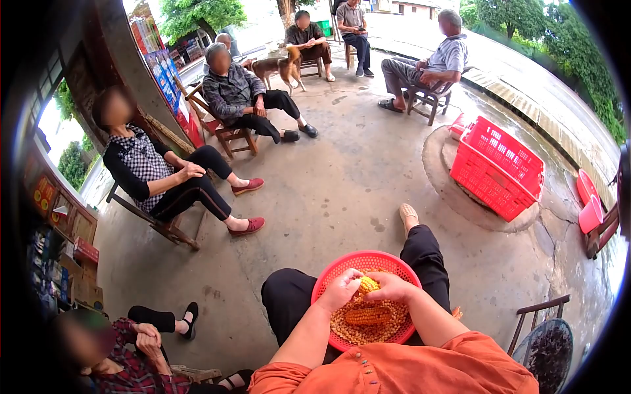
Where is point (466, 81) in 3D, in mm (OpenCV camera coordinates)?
(2553, -2014, 2641)

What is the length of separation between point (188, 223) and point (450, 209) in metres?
1.736

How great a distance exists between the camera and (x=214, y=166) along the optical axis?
3.449ft

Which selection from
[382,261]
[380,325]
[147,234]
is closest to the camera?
[380,325]

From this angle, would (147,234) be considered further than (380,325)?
Yes

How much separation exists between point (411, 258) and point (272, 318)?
431 millimetres

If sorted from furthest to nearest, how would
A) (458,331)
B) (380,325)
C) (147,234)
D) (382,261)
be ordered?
(147,234)
(382,261)
(380,325)
(458,331)

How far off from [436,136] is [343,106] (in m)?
0.938

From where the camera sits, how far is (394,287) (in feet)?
1.410

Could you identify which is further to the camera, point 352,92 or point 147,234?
point 352,92

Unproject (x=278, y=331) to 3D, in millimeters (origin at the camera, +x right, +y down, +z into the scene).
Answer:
(-127, 369, 430)

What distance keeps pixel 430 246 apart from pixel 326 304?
0.360 metres

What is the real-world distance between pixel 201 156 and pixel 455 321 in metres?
1.320

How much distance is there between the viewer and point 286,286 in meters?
0.467

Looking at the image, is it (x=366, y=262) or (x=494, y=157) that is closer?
(x=366, y=262)

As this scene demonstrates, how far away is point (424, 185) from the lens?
119.9 cm

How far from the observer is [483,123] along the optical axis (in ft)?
3.366

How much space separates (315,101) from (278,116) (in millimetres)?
438

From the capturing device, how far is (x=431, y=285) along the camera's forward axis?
45.5 centimetres

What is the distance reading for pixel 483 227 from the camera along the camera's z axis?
96.6cm

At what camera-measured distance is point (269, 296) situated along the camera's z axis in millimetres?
476

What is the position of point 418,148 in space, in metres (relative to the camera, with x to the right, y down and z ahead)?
(0.710, -0.336, 1.430)

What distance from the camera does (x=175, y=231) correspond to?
917 millimetres
